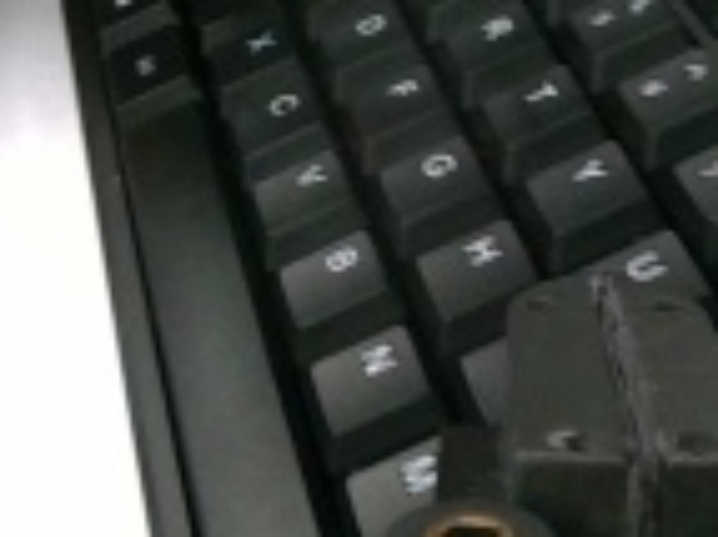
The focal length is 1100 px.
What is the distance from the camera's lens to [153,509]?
153 mm

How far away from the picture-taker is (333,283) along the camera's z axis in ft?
0.525

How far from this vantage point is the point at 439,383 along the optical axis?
0.490 ft

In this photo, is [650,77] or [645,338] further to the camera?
[650,77]

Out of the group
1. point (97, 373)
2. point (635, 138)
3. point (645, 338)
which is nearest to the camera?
point (645, 338)

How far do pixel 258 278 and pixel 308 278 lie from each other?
12 millimetres

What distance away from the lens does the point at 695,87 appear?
0.157 meters

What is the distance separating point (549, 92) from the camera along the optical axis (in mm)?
167

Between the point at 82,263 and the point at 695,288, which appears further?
the point at 82,263

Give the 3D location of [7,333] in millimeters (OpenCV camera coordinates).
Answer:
(-61, 12, 201)

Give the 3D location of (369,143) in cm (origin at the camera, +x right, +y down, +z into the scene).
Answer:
(0.2, -2.0, 17.5)

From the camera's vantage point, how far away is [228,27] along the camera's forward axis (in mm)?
207

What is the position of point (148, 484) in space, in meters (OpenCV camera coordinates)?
(-0.029, 0.030, 0.156)

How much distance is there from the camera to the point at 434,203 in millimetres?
162

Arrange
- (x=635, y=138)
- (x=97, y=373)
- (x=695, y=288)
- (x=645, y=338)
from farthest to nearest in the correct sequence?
(x=97, y=373), (x=635, y=138), (x=695, y=288), (x=645, y=338)

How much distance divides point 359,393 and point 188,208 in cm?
5.2

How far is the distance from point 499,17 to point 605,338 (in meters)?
0.105

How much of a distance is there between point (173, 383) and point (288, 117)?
0.165 ft

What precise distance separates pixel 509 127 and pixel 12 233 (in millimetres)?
104

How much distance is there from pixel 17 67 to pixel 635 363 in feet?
0.657

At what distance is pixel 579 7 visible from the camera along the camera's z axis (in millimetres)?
181

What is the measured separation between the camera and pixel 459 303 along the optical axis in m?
0.150
